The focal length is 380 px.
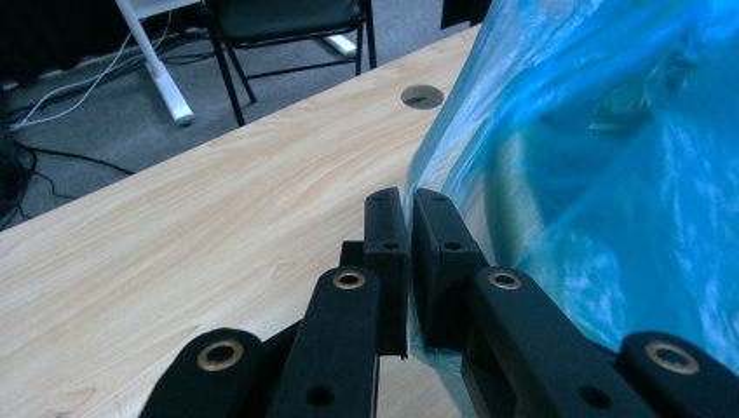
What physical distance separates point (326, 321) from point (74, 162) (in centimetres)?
162.2

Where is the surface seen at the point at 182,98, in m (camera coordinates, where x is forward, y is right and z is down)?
(1.464, -0.728, -0.432)

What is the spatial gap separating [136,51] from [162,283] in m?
1.825

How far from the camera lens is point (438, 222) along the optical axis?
91 millimetres

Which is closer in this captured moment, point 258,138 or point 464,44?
point 258,138

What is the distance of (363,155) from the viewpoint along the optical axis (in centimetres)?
38.5

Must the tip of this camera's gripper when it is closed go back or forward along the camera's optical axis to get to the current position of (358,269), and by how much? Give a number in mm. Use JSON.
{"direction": "back", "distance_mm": 37}

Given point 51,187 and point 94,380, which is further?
point 51,187

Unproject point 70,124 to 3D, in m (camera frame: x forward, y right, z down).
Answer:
(1.446, -1.152, -0.327)

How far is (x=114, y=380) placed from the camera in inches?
10.08

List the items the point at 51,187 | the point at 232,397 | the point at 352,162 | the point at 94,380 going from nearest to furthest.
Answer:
the point at 232,397 < the point at 94,380 < the point at 352,162 < the point at 51,187

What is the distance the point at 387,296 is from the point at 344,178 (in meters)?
0.290

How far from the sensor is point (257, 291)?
29.3 centimetres

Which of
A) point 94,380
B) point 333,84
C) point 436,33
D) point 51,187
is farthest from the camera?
point 436,33

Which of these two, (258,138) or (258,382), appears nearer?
(258,382)

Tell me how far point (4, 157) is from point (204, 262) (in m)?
1.325

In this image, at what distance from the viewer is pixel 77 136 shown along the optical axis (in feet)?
4.592

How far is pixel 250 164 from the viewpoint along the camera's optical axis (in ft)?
1.258

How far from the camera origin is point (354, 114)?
1.407 feet

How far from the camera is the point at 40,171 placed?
4.211 feet

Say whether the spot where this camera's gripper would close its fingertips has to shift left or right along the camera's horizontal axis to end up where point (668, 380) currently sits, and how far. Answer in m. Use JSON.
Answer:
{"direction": "right", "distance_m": 0.033}

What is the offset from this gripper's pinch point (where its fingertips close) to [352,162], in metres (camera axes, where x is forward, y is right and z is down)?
(0.265, -0.026, -0.054)

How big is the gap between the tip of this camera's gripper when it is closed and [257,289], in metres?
0.213

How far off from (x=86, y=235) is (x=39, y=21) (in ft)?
5.800

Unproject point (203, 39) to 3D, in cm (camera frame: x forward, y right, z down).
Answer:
(180.0, -79.7, -81.5)

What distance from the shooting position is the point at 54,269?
1.031ft

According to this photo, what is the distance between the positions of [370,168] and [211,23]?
837 millimetres
